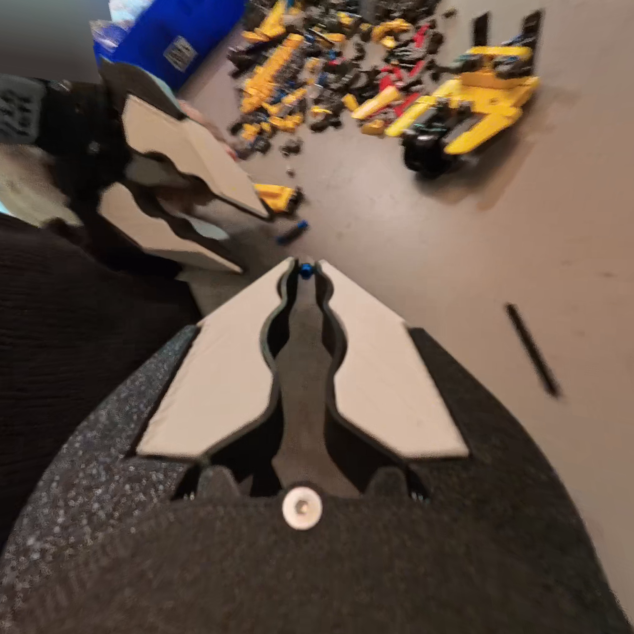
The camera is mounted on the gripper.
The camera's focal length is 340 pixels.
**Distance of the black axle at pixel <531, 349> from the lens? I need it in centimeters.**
16.3 centimeters

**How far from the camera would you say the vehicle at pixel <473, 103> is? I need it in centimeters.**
19.8 centimeters

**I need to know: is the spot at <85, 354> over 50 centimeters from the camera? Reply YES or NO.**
NO

